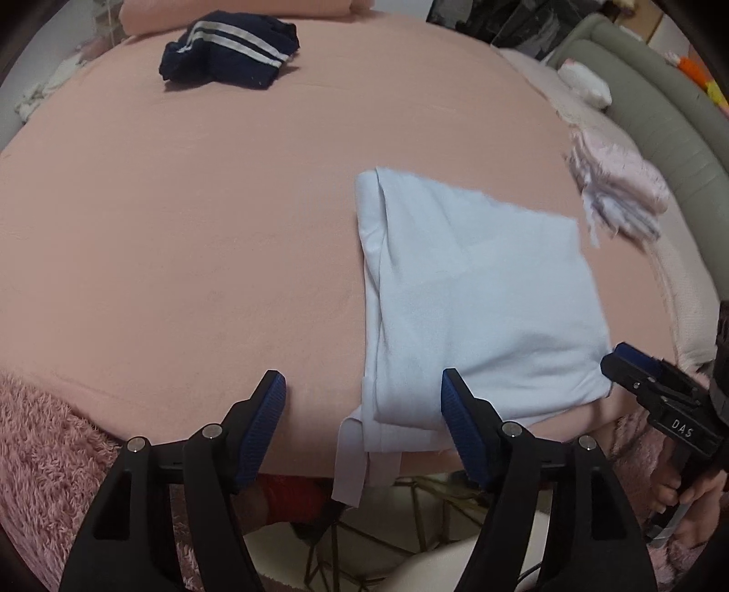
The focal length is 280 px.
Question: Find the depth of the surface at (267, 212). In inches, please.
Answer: 6.9 inches

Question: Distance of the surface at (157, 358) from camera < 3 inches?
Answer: no

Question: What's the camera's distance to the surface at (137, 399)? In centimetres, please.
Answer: 11.6 centimetres

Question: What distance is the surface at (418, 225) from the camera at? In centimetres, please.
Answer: 15.5 centimetres

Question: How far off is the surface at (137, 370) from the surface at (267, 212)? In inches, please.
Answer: 5.1 inches

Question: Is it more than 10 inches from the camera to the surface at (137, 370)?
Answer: no

